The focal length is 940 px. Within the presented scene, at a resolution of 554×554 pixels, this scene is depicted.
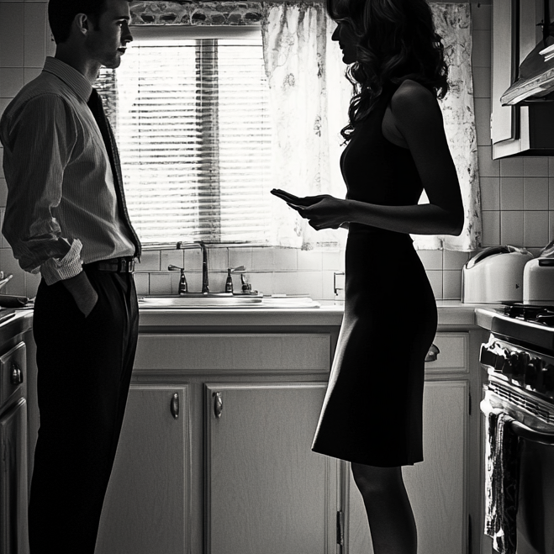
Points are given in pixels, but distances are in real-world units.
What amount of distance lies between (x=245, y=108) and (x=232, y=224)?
433 mm

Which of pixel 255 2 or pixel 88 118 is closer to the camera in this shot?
pixel 88 118

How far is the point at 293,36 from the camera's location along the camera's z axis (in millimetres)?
3474

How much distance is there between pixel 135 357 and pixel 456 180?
119 centimetres

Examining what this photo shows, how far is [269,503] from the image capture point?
289 centimetres

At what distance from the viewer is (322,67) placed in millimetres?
3478

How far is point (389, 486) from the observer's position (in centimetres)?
223

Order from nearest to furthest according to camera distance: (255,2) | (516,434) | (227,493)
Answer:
(516,434)
(227,493)
(255,2)

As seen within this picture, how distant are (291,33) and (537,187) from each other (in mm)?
1074

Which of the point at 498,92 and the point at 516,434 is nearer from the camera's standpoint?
the point at 516,434

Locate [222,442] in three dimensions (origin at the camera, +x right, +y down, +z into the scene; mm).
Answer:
(-167, 508, 2871)

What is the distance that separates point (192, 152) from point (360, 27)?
1378mm

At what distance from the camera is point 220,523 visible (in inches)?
113

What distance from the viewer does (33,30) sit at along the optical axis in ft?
11.3

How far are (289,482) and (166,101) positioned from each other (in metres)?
1.49

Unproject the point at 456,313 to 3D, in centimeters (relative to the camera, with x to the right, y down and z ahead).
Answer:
(55, 11, 294)

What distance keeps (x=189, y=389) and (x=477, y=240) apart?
1.29m

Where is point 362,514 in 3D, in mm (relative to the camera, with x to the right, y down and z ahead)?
(266, 738, 2916)

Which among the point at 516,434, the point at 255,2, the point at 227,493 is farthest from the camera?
the point at 255,2

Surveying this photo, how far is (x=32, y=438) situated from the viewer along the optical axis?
2.87 meters

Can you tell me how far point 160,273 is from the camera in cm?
348

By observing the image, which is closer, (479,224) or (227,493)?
(227,493)

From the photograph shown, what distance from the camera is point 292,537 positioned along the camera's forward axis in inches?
114
